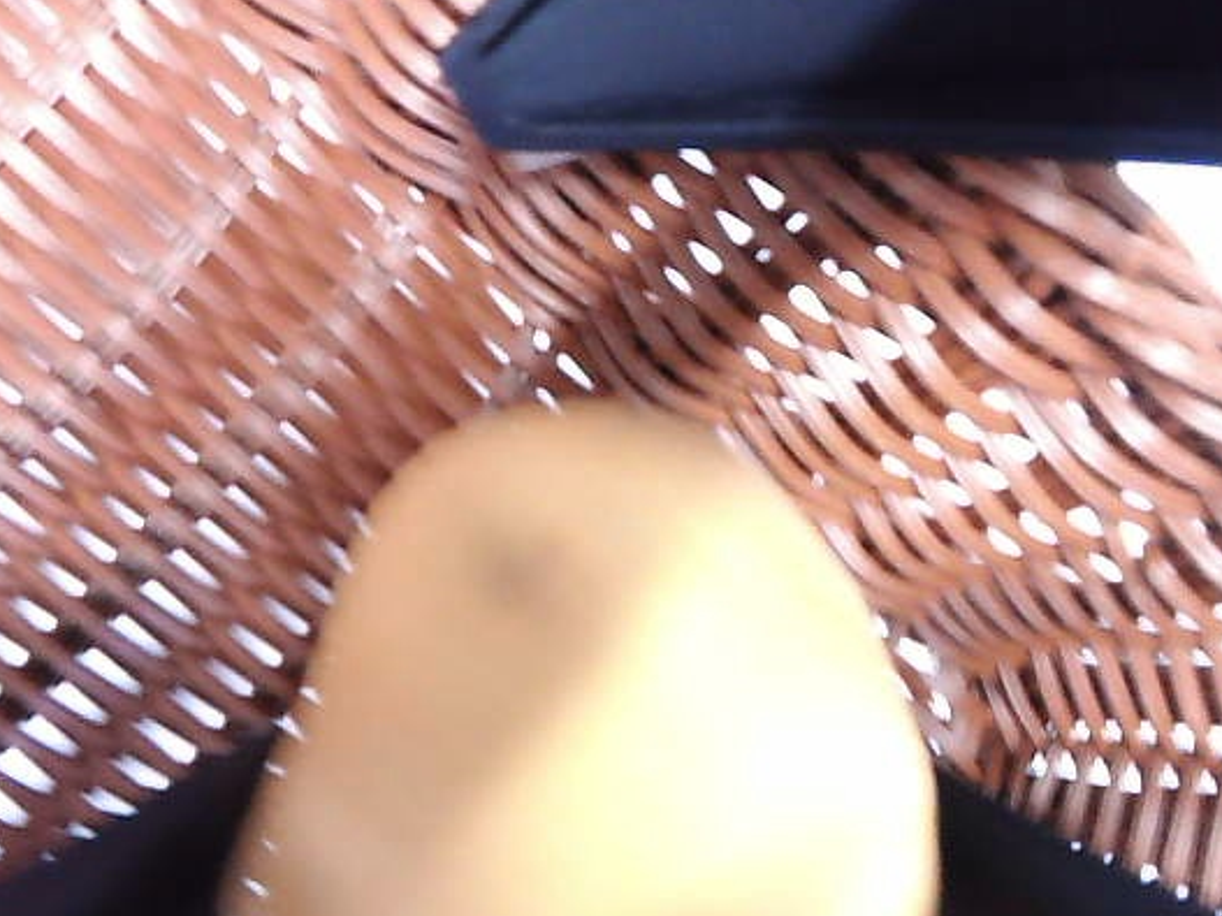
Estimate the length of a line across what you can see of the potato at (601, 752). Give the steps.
True size: about 6.0 cm
Edge pixels: (277, 752), (926, 752)
Size in the image = 926 - 277 = 649 px
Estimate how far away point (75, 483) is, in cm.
15.9
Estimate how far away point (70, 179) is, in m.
0.146
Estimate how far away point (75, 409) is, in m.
0.156
